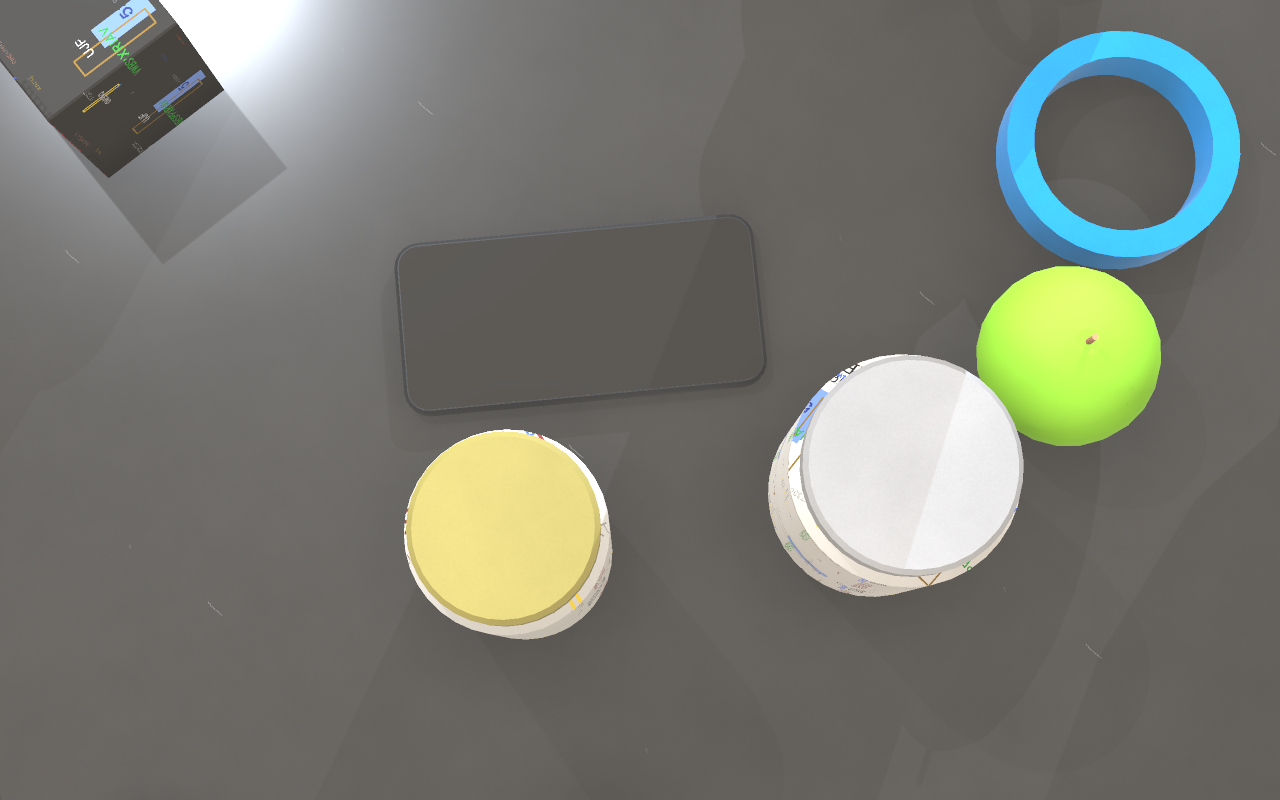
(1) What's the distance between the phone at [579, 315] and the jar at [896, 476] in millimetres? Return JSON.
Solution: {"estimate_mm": 182}
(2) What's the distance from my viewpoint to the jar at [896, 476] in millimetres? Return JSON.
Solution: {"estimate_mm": 645}
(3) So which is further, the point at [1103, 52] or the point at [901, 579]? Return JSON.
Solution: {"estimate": "point at [1103, 52]"}
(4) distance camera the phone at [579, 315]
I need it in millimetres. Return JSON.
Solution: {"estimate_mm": 768}
